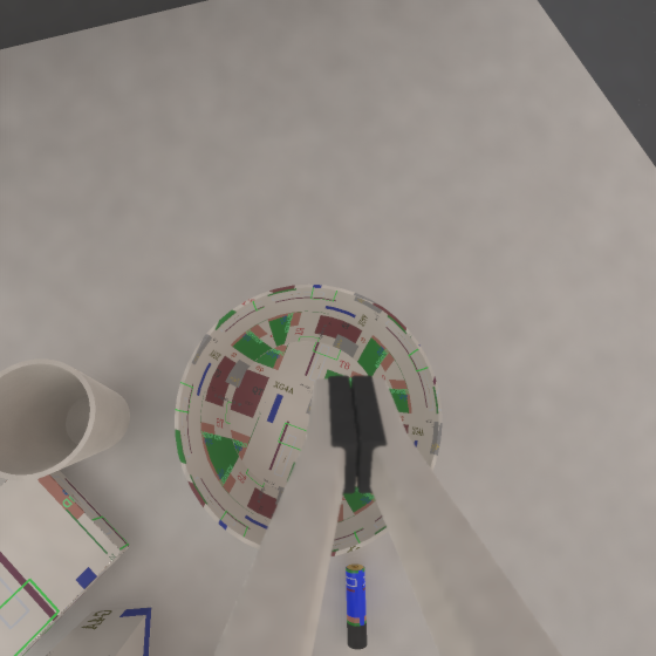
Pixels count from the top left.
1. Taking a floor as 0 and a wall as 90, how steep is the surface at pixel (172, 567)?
0°
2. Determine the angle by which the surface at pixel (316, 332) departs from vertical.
22°
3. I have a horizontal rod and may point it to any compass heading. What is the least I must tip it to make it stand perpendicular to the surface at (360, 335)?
16°
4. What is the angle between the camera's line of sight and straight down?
15°
